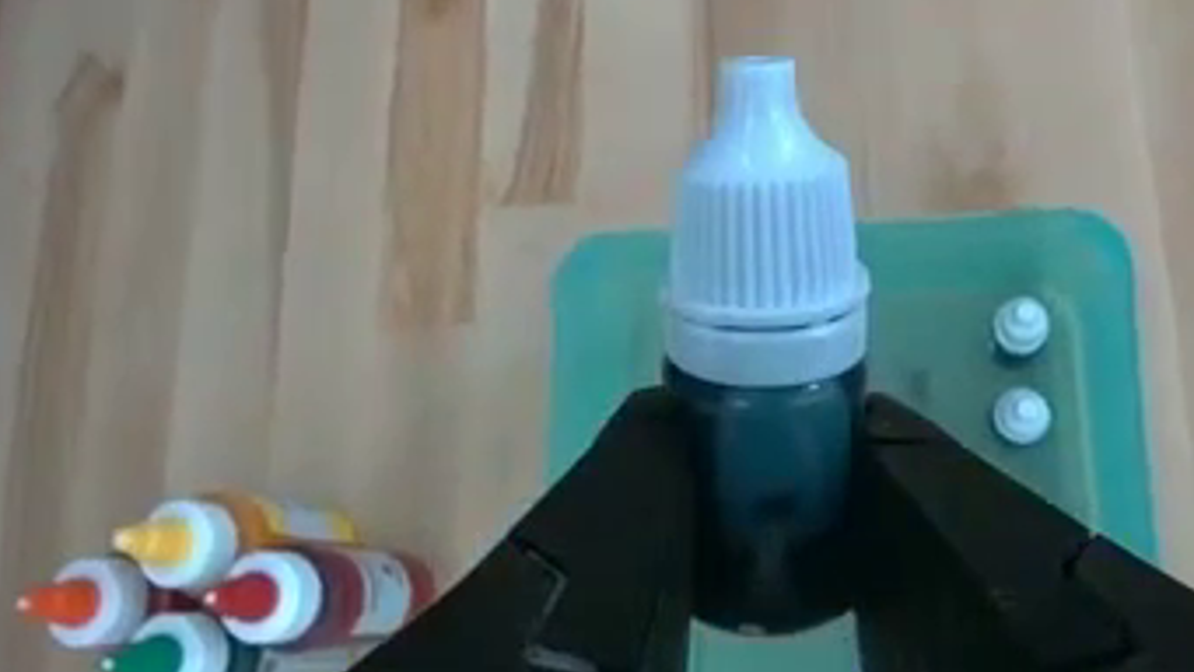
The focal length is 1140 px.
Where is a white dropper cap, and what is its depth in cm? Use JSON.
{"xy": [765, 267], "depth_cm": 9.0}
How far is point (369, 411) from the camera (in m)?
0.458
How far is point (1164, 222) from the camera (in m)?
0.416
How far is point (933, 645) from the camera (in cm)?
7.9
